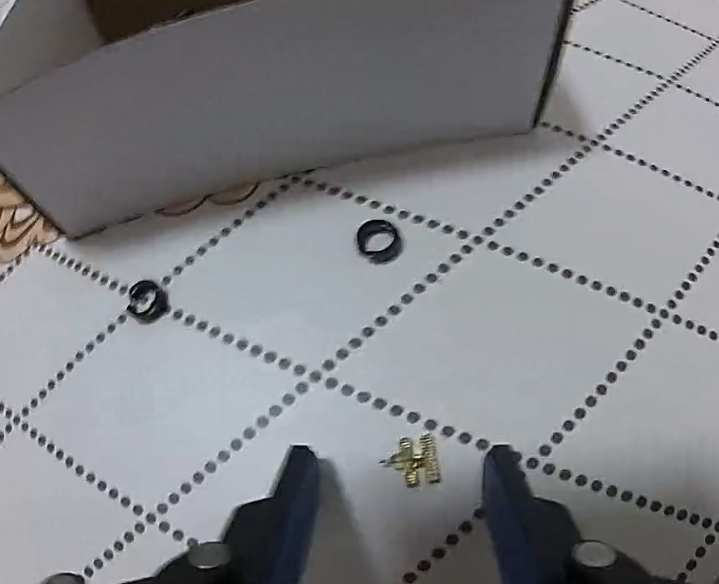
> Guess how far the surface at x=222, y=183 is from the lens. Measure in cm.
It's roughly 16.4 centimetres from the lens.
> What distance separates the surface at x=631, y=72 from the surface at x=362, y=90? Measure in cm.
About 12.7 centimetres apart.
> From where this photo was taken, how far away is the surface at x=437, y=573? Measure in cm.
The depth is 11.3 centimetres.
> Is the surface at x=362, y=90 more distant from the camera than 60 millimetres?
Yes.
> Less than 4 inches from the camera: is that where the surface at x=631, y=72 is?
No.
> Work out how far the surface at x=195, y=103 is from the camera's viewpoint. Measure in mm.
Close to 130 millimetres.
